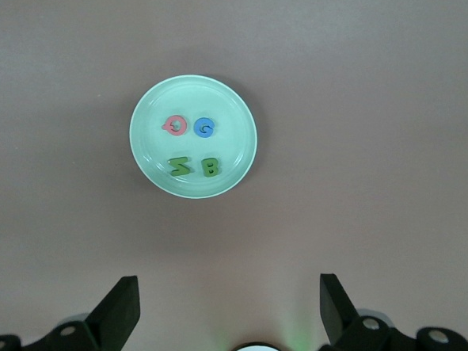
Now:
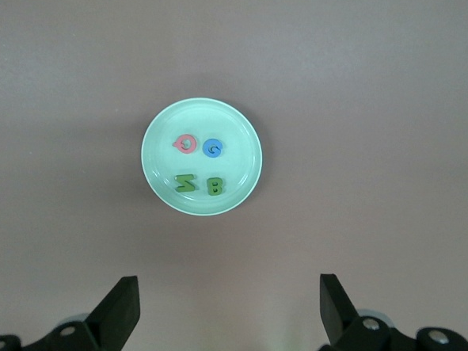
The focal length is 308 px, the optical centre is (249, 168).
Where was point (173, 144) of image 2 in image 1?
[163, 127]
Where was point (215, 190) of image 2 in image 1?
[211, 171]
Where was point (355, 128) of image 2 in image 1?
[354, 94]
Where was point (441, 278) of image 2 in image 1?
[450, 242]
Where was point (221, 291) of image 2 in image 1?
[227, 272]
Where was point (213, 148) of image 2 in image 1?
[204, 127]
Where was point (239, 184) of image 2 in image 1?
[235, 163]
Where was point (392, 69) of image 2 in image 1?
[390, 26]
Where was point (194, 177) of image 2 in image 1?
[188, 160]
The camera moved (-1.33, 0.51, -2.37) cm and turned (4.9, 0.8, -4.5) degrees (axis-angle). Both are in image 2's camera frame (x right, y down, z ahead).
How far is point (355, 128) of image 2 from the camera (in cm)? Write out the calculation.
Same point in image 1: (354, 94)
Lens distortion: small
With the camera's turn undone = (354, 94) rotated by (-4.9, -0.8, 4.5) degrees = (352, 130)
Parallax in x = 352 − 355 = -3 px, too small to triangulate
Depth by eye ≈ 51.7 cm
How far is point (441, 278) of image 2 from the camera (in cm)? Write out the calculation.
Same point in image 1: (450, 242)
Lens distortion: small
With the camera's turn undone = (450, 242) rotated by (-4.9, -0.8, 4.5) degrees = (442, 286)
Parallax in y = 286 − 278 = 8 px, too small to triangulate
Depth by eye ≈ 59.2 cm
